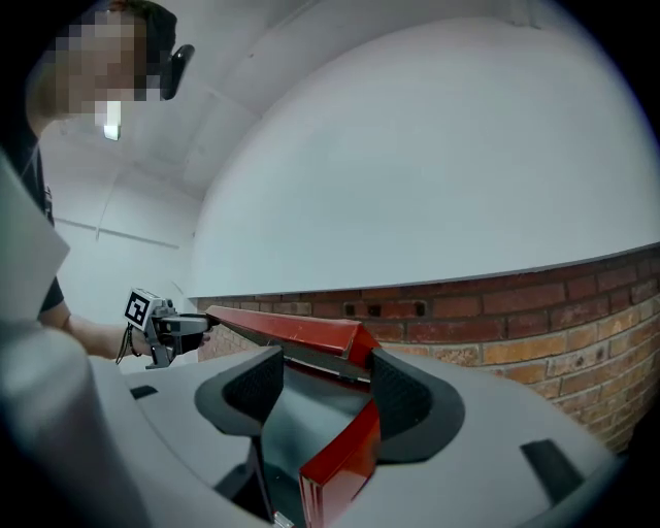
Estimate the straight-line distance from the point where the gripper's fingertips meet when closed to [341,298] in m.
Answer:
0.374

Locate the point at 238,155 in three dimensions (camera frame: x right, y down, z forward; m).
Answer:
(-0.886, -1.086, 1.206)

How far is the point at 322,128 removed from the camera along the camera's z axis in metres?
0.483

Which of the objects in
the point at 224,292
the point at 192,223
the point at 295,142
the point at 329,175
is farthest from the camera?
the point at 192,223

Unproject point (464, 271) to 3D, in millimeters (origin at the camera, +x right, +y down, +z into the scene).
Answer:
(211, 8, 199)

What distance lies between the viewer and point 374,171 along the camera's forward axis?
0.324 m

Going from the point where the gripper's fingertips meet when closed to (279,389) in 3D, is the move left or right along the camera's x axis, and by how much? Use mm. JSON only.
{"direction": "left", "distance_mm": 29}

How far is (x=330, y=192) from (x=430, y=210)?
0.828 ft

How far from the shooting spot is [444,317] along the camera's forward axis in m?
0.305

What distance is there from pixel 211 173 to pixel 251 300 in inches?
85.55

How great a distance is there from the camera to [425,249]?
0.241 meters

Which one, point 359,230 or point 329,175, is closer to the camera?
point 359,230

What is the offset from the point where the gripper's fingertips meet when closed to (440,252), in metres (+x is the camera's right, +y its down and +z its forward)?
(0.191, -0.076, 0.119)

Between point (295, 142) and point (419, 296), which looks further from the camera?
point (295, 142)

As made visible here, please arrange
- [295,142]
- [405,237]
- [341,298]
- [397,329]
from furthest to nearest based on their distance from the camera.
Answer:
[295,142], [341,298], [397,329], [405,237]

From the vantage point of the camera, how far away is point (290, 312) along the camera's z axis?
23.63 inches

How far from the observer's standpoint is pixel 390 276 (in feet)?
0.881

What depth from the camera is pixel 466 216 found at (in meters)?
0.206

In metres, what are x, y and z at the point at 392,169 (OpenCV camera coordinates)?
(0.139, -0.214, 0.299)

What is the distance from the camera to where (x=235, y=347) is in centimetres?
85.6

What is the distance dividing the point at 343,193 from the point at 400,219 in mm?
163

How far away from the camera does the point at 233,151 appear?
1454 millimetres

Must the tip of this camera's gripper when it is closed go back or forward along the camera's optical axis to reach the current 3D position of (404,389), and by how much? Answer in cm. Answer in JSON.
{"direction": "back", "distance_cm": 4.5}

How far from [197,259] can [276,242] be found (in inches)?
60.07

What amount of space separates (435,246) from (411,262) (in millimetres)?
48

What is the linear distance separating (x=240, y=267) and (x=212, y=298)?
1.004 metres

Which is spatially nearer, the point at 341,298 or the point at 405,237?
the point at 405,237
